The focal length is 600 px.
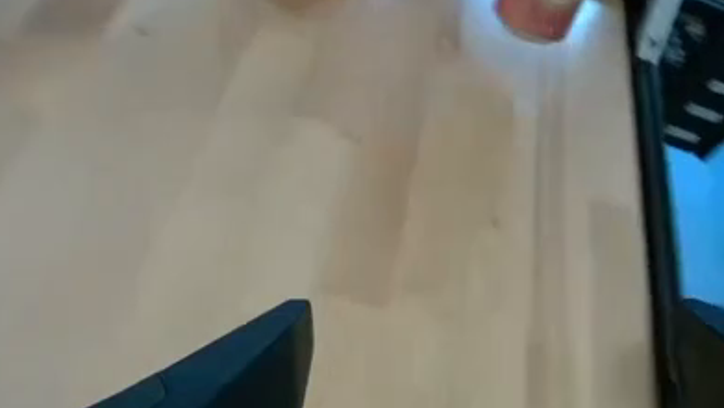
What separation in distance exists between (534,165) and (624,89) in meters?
0.15

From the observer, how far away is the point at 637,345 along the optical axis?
39.0 centimetres

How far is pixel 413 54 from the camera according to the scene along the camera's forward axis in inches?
19.53

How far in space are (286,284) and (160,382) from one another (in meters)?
0.29

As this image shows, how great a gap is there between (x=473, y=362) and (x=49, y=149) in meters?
0.29

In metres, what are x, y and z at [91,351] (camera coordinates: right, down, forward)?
(-0.138, 0.076, 0.323)

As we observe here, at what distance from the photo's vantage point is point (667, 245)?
44.1cm

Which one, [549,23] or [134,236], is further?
[549,23]

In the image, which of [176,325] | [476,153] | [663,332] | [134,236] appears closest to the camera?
[176,325]

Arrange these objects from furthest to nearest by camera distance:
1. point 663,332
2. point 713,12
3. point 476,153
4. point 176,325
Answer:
1. point 713,12
2. point 476,153
3. point 663,332
4. point 176,325

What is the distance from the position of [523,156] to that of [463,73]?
0.09 meters

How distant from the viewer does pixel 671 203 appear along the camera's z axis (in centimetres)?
46.7

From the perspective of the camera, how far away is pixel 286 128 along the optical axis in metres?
0.43

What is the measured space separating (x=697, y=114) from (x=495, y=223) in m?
0.46

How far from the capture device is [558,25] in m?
0.47

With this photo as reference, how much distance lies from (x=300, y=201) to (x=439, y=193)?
98mm

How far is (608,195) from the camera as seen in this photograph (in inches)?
18.09

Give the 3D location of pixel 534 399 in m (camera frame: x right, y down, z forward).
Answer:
(0.106, 0.120, 0.354)

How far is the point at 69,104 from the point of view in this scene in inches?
15.84

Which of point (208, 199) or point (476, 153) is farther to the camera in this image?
point (476, 153)

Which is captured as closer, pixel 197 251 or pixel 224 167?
pixel 197 251

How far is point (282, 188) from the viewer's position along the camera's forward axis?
0.40m

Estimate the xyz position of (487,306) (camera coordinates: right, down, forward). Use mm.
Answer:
(82, 67, 383)
